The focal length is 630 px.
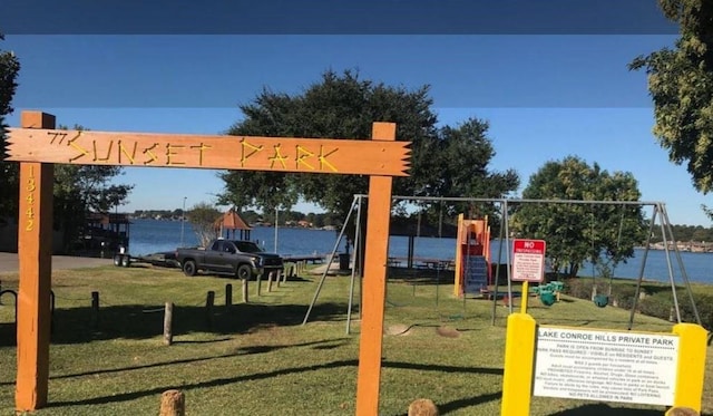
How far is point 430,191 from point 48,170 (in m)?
24.0

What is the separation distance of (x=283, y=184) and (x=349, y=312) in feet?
56.9

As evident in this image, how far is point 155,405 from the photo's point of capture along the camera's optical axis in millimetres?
6152

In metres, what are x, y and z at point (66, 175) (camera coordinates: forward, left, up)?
(39.62, 18.28, 2.03)

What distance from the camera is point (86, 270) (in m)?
24.8

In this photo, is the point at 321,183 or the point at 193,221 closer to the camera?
the point at 321,183

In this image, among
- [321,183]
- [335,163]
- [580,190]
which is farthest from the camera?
[580,190]

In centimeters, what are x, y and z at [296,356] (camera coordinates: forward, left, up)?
(916, 87, -216)

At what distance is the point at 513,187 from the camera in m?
32.8

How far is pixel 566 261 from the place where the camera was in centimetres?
2886

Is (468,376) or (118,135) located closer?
(118,135)

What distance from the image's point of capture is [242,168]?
574 centimetres

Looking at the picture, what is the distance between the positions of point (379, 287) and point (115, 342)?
19.8 feet

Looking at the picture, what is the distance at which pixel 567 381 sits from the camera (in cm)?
481

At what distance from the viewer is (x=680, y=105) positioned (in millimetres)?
12328

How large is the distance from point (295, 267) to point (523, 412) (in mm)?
25744

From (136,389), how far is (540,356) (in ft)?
14.4

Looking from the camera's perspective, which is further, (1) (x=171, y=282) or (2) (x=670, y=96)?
(1) (x=171, y=282)

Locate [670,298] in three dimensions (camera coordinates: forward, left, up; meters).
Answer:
(18.73, -9.34, -2.69)

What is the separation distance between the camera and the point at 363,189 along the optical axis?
84.5ft

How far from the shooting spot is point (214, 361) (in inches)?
338

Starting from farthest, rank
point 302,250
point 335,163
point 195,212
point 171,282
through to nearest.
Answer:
point 302,250, point 195,212, point 171,282, point 335,163

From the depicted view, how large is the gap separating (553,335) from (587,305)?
51.6 feet
